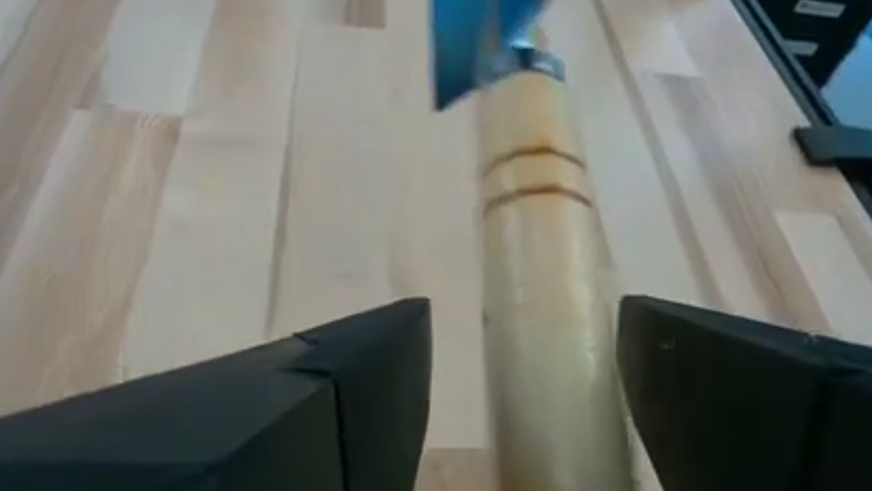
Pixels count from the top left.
Quick one: gripper-relative move to the wooden handle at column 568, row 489, all three components? I need it in mm. Answer in JSON. Positive means left and down and forward.
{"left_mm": -2, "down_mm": 3, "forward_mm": -32}
